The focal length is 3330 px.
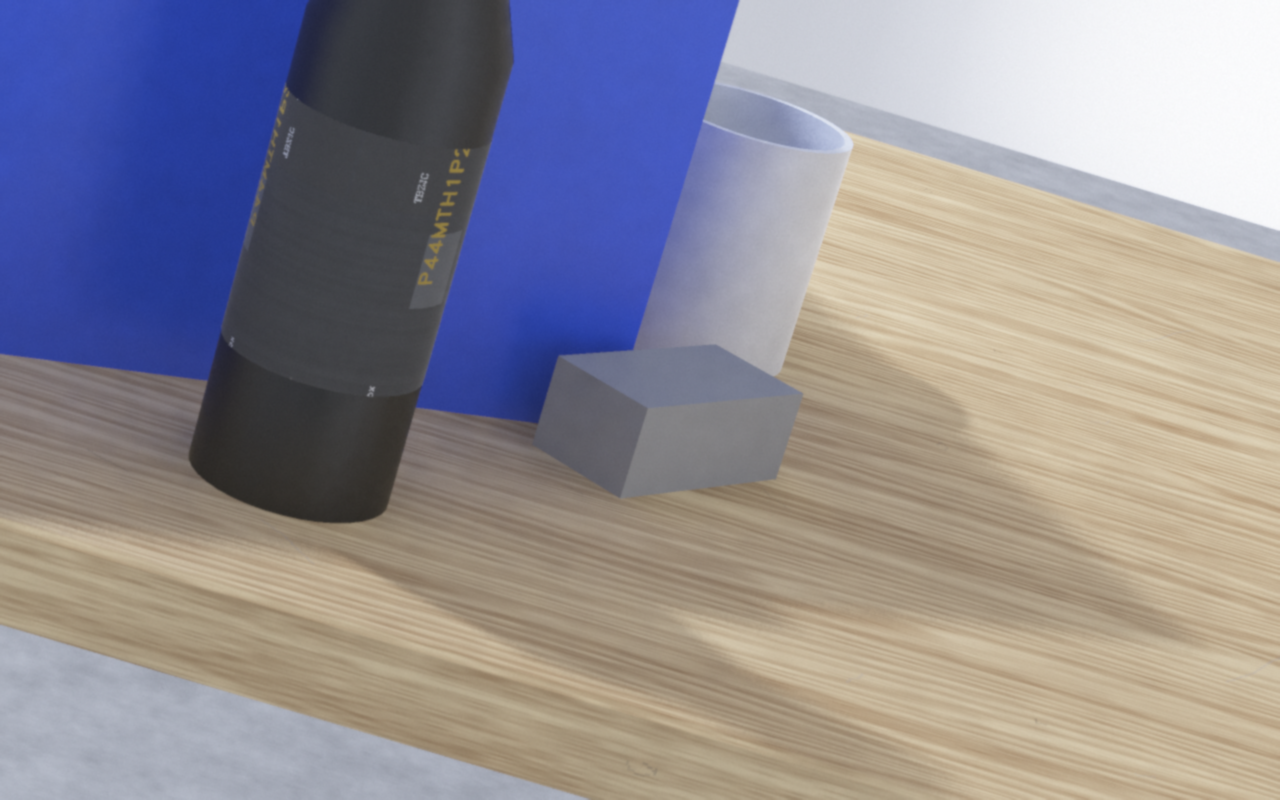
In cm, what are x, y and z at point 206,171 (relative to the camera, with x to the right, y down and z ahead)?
(-13.0, -6.9, 100.2)

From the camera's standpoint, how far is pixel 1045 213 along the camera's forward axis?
5.110ft

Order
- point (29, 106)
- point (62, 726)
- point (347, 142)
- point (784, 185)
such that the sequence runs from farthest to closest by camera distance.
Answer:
point (62, 726) → point (784, 185) → point (29, 106) → point (347, 142)

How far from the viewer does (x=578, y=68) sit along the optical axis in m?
1.034

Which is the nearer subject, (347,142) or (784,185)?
(347,142)

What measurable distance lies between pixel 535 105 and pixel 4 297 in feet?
0.568

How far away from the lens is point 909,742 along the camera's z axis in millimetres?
923

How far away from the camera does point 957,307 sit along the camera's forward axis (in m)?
1.359

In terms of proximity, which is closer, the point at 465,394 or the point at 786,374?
the point at 465,394

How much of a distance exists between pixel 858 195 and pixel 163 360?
1.742 ft

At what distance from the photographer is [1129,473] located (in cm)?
121.5

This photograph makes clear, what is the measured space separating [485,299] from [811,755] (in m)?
0.225

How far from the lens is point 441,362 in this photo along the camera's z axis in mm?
1058

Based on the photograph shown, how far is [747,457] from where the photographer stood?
1.079 m

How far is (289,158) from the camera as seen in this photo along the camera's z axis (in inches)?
36.33

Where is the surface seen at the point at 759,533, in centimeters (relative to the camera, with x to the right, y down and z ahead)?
(3.7, 4.2, 104.4)

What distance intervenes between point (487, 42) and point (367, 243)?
64 mm
